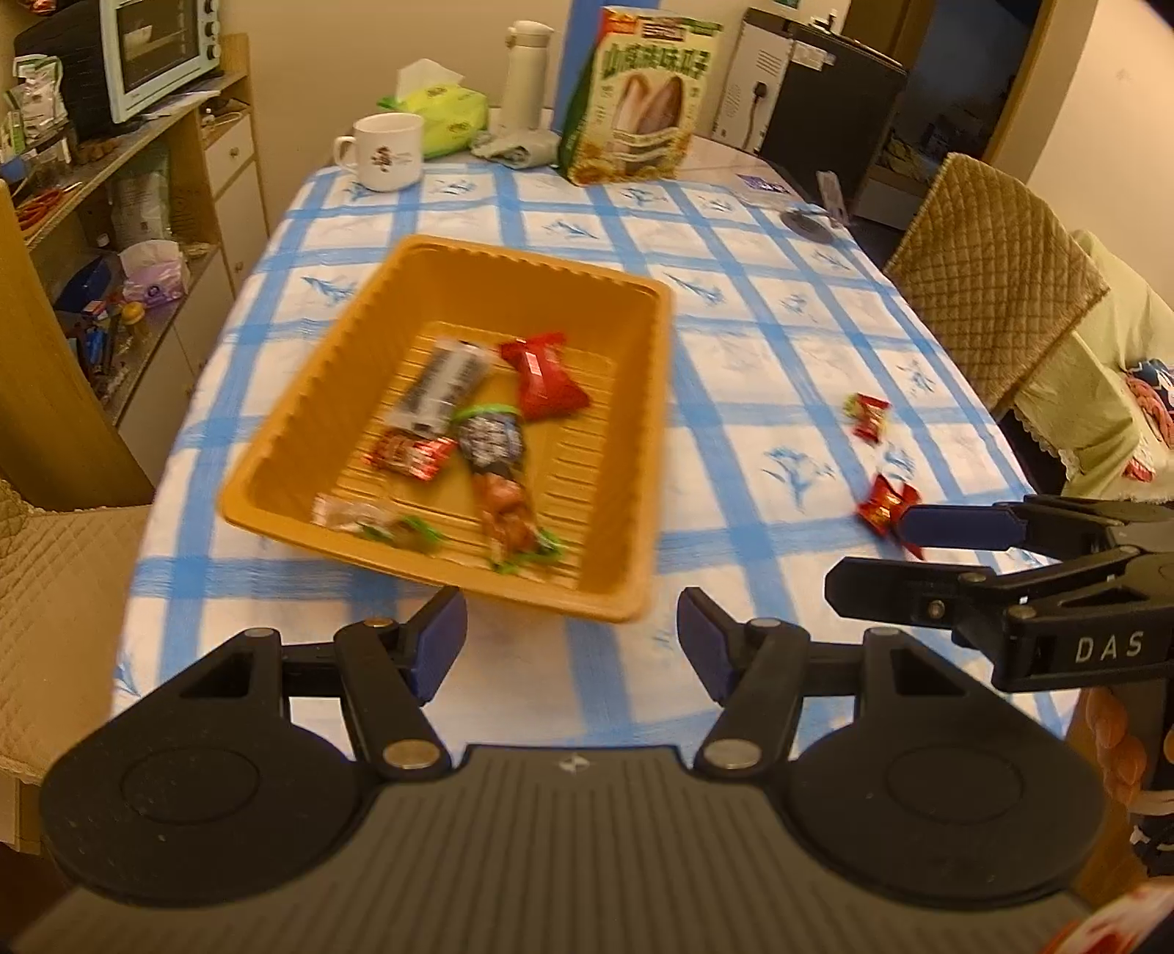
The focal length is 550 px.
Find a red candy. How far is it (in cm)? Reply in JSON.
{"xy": [548, 392], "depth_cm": 36.6}
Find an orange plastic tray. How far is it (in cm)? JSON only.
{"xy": [593, 465], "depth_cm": 35.9}
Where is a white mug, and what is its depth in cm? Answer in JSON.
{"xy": [389, 140], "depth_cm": 51.2}
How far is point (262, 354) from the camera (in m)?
0.379
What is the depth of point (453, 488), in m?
0.330
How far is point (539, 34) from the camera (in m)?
0.634
